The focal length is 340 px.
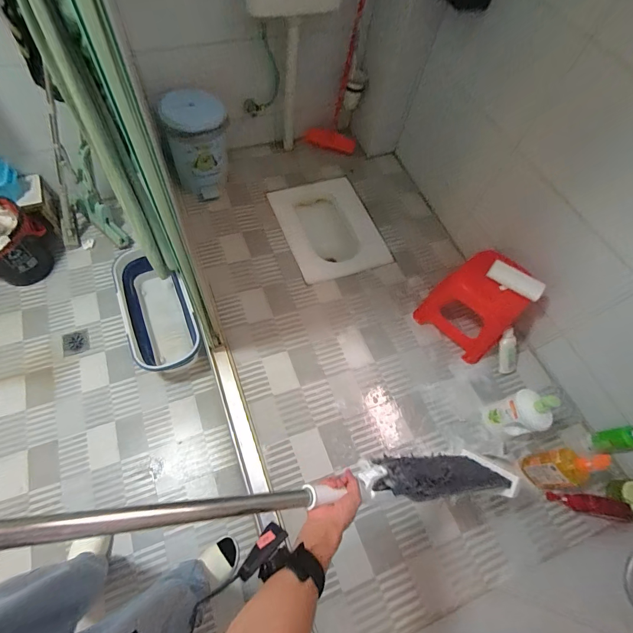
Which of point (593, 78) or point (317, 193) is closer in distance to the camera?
point (593, 78)

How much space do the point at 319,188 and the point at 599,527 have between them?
1686 millimetres

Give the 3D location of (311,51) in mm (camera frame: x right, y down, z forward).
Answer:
(-27, -1119, 1515)

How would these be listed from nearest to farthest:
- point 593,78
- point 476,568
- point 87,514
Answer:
point 87,514 < point 476,568 < point 593,78

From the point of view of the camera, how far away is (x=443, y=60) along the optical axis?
57.68 inches

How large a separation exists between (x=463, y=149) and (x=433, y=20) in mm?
477

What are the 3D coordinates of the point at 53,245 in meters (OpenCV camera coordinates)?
(-1.194, -0.321, 1.482)

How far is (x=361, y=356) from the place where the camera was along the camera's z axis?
128.7cm

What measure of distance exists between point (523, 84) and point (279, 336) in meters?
1.285

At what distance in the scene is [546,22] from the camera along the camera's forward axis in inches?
47.54

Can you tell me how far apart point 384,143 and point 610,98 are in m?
0.824

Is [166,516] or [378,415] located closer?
[166,516]

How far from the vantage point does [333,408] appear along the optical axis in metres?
1.165

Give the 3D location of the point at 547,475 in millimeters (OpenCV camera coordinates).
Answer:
(699, 487, 1043)

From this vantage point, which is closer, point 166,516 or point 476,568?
point 166,516

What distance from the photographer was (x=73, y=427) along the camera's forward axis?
1169mm

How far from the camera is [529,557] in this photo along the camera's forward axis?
3.358 feet

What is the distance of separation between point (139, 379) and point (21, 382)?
0.453m

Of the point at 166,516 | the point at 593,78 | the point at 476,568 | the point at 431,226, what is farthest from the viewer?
the point at 431,226

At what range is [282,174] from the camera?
178.4 cm

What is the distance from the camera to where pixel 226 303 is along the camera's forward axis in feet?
4.252

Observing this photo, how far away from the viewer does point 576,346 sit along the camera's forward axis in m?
1.361

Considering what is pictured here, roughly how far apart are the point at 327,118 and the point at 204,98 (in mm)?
610
